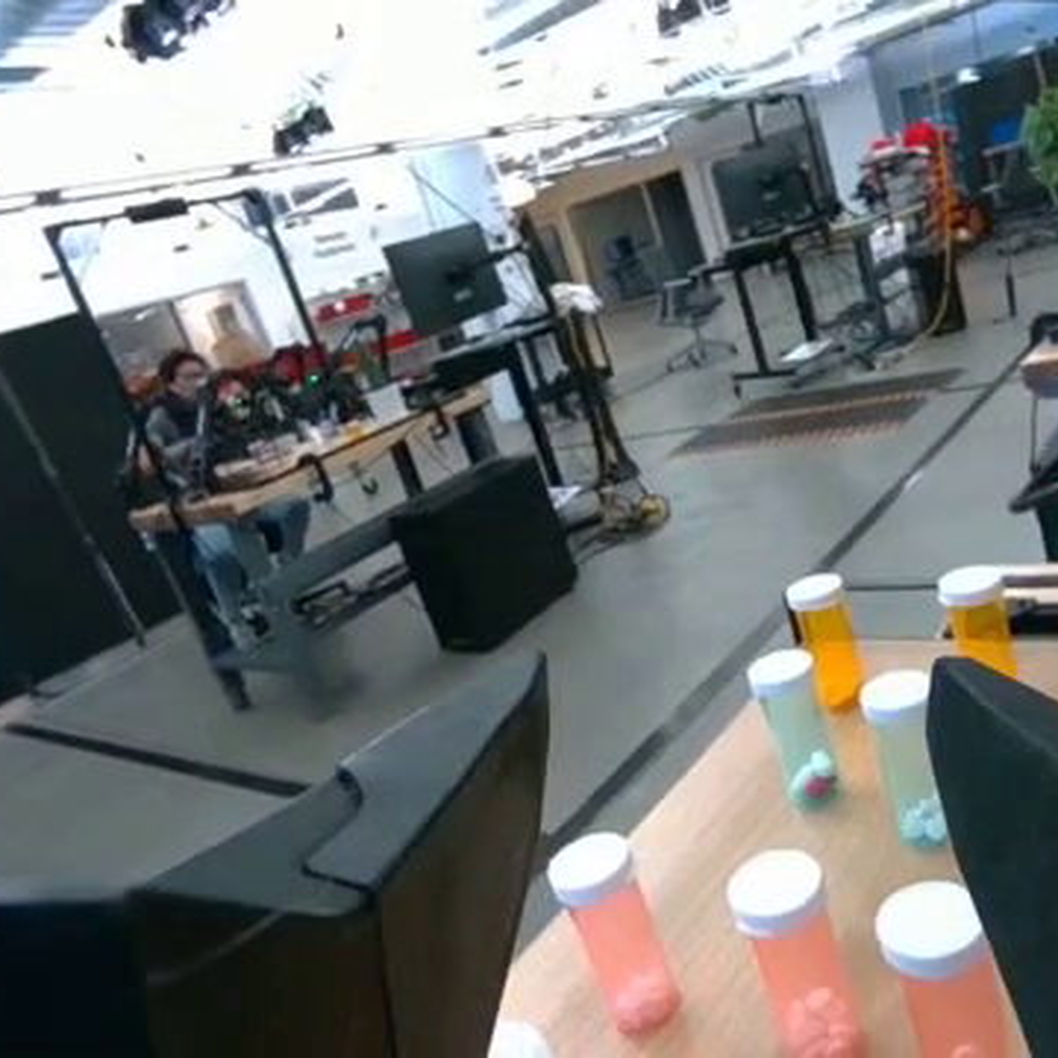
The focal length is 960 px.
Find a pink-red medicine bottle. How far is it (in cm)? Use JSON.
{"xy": [589, 868], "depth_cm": 28.8}
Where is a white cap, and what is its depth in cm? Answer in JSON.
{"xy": [777, 897], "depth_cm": 25.5}
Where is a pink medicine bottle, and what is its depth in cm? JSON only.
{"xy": [930, 930], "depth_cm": 23.1}
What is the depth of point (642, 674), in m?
2.931
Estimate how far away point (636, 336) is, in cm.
628.5
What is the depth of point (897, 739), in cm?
33.3
